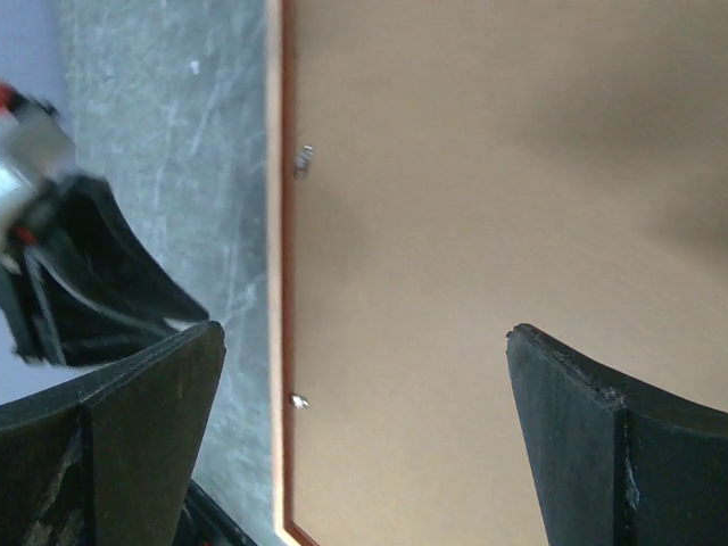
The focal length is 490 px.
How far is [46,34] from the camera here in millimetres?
598

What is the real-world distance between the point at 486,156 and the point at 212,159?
9.92 inches

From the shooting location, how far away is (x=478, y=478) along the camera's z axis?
265 millimetres

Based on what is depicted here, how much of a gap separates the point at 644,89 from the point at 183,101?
35.6 centimetres

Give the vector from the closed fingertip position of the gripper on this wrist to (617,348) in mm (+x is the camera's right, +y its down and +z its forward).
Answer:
(105, 13, 50)

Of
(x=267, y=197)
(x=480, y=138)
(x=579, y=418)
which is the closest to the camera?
(x=579, y=418)

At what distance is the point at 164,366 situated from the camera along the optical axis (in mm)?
111

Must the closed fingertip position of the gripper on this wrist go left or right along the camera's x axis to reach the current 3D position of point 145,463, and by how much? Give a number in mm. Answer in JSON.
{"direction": "left", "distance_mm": 45}

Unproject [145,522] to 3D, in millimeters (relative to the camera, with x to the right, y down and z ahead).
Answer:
(-45, 51, 102)

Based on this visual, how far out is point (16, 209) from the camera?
25.5cm

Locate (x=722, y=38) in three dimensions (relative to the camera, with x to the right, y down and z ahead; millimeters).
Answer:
(118, -78, 156)

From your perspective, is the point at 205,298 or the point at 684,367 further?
the point at 205,298

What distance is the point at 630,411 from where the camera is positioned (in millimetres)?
77

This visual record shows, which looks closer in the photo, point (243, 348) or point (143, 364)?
point (143, 364)

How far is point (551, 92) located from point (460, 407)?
0.536ft

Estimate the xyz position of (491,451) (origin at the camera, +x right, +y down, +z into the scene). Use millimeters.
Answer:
(67, 93, 256)

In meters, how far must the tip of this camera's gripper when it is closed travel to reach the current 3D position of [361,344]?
0.161

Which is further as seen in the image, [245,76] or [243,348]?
[243,348]

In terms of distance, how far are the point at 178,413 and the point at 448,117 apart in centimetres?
18.2

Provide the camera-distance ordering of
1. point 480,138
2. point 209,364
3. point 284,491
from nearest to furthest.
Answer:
point 209,364, point 480,138, point 284,491

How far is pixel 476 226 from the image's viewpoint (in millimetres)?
238

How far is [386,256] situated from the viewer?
0.282 m

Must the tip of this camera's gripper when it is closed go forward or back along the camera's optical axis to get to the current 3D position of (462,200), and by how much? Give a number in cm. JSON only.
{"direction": "forward", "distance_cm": 9.1}

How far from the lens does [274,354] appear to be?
36.8cm

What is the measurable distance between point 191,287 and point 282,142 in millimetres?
215

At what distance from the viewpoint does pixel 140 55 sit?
45.4cm

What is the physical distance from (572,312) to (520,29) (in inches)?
4.82
